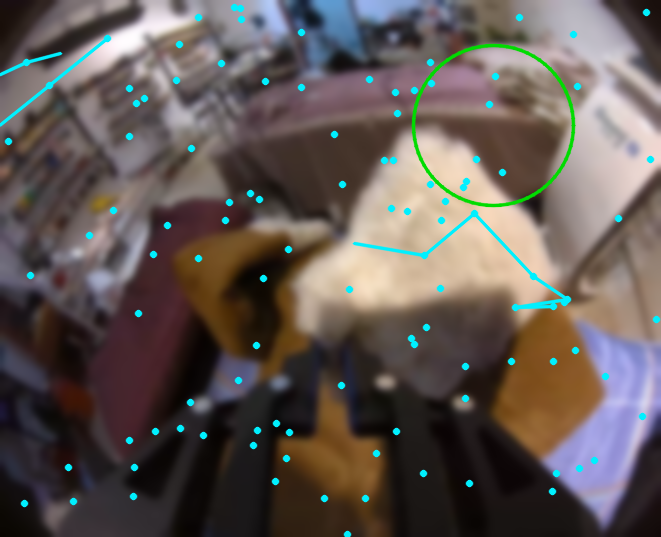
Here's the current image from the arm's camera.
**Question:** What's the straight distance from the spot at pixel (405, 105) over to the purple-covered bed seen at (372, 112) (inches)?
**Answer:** 5.0 inches.

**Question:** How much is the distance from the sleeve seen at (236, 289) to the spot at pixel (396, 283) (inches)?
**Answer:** 9.7 inches.

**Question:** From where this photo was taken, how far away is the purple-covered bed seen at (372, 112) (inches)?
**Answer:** 31.1 inches.

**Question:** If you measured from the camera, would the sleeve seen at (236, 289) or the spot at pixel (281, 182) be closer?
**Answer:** The sleeve seen at (236, 289).

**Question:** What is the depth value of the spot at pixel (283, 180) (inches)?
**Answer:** 43.2 inches.

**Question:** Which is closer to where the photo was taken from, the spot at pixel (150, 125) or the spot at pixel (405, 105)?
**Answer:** The spot at pixel (405, 105).

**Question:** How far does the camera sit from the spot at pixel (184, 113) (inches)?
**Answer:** 110.0 inches.

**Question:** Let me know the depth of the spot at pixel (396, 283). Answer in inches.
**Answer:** 4.7 inches.

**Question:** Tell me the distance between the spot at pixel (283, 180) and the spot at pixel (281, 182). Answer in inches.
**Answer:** 0.7 inches.

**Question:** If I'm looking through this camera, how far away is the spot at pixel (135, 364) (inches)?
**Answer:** 12.1 inches.

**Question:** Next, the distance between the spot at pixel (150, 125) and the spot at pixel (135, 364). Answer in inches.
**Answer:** 138.5 inches.

